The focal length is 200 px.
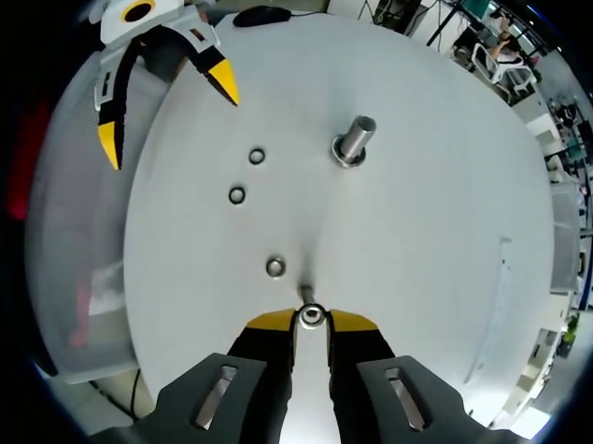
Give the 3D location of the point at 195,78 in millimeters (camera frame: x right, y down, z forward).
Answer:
(-152, -214, 210)

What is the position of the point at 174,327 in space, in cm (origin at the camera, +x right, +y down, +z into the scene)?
(-14.3, 12.1, 17.4)

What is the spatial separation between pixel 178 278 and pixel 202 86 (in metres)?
0.25

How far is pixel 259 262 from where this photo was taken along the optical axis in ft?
0.61

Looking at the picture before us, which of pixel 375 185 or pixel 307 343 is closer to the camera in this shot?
pixel 307 343

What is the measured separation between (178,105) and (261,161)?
0.529 ft

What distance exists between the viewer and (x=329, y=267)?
0.618 ft

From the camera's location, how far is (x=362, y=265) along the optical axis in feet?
0.62

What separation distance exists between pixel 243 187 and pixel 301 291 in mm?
118

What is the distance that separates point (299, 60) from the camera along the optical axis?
0.714ft

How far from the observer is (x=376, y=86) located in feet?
0.71

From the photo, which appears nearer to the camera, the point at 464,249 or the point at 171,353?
the point at 171,353

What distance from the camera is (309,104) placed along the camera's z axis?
0.682ft

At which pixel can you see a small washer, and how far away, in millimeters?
(312,317), 116 millimeters

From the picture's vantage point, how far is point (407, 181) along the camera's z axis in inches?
7.96

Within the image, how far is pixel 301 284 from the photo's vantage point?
0.608ft

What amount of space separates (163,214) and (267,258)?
0.426 feet

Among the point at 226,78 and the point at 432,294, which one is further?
the point at 432,294
